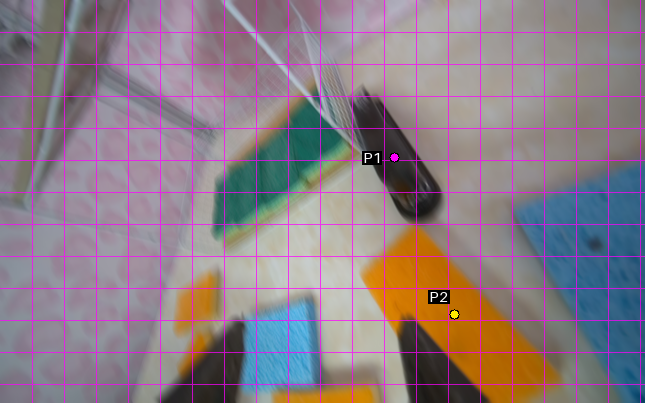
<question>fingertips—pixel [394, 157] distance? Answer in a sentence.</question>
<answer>I'd put it at 132 mm.</answer>
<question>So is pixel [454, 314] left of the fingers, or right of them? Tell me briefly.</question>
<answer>From what I can see, right.</answer>
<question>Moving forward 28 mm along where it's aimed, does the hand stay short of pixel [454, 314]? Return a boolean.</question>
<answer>true</answer>
